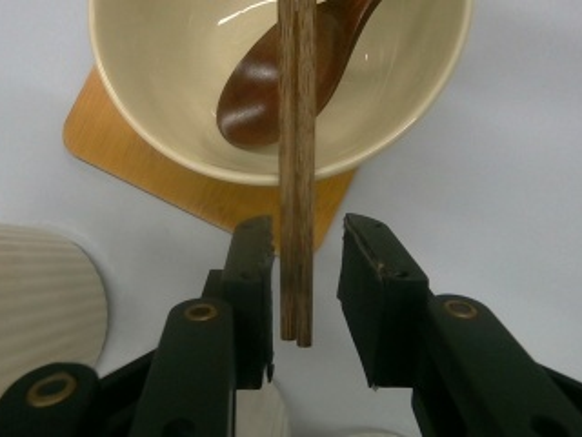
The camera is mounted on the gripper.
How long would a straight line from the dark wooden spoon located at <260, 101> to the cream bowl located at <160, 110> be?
Best guess: 41 millimeters.
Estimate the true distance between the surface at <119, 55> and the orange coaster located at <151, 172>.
The distance is about 66 millimeters.
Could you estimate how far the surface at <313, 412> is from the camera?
178 millimeters from the camera.
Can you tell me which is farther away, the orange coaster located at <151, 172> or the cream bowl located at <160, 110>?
The orange coaster is the more distant one.
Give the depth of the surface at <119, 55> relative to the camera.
It's roughly 131 millimeters from the lens.
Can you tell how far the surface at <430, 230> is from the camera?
181 millimeters, roughly.
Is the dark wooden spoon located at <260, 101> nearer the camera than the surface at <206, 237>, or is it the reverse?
The dark wooden spoon located at <260, 101>, it seems.
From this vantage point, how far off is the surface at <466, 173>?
That's 182 millimeters.
